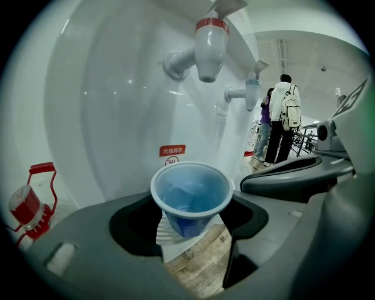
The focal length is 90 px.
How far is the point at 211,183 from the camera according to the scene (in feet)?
0.307

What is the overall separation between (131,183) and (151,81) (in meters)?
0.099

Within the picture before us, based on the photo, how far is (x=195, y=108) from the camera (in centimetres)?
10.2

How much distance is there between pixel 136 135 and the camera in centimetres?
7.0

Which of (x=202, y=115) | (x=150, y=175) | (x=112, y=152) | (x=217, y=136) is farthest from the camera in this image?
(x=217, y=136)

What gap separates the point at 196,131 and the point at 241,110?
140 mm

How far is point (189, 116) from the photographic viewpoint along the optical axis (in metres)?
0.100

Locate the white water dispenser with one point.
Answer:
[124, 99]

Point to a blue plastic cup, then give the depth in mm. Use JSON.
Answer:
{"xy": [190, 196], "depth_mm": 100}

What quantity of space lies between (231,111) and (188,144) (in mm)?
116

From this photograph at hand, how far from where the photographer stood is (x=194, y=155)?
12.8cm

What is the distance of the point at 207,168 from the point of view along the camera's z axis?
0.315 ft

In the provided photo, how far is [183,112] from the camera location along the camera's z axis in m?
0.094

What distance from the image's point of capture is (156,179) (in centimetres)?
7.5

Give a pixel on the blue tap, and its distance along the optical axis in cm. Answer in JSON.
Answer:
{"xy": [250, 94], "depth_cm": 10.4}

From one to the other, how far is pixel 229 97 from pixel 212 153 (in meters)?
0.106

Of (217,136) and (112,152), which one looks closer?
(112,152)

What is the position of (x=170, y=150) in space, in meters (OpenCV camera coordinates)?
(-0.021, 0.002, 0.099)

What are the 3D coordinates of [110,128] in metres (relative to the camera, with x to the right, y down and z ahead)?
(-0.060, -0.016, 0.055)

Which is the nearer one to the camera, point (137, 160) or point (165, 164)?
point (137, 160)
